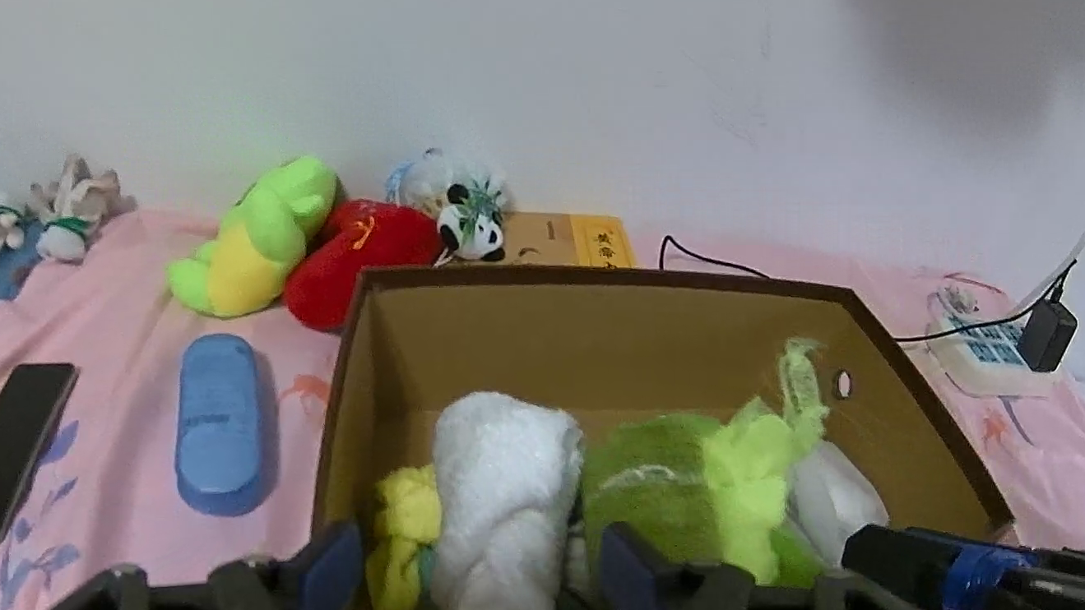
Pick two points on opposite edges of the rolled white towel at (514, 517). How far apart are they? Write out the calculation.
Physical span ≈ 5.4 cm
Edges: (439, 506), (568, 526)
Span in pixels = √((568 - 439)² + (526 - 506)²) = 131 px
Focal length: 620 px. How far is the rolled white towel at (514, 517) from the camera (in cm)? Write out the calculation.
Depth = focal length × physical span / span in pixels = 620 × 5.4 / 131 = 25.6 cm
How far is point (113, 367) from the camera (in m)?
0.429
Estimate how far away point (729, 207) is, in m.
0.604
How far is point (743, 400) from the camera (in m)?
0.425
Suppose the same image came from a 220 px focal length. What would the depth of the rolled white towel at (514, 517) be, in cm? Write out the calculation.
Depth = focal length × physical span / span in pixels = 220 × 5.4 / 131 = 9.1 cm
